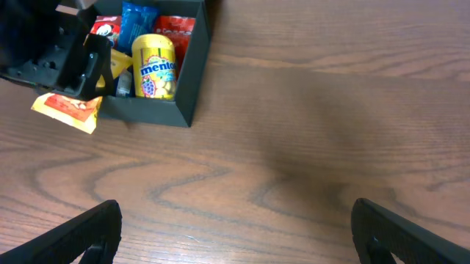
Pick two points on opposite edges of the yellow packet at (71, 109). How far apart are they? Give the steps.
Real span ~ 7.1 cm
Opposite edges: (34, 102), (97, 115)
Apparent span = sqrt((97 - 34)**2 + (115 - 102)**2) = 64 px
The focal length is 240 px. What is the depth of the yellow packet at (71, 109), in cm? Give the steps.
Depth = focal length * real span / apparent span = 240 * 7.1 / 64 = 26.6 cm
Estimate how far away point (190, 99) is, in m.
0.348
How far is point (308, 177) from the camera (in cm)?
31.9
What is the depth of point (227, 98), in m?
0.377
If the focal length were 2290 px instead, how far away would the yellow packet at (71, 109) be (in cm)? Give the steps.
Depth = focal length * real span / apparent span = 2290 * 7.1 / 64 = 254.0 cm
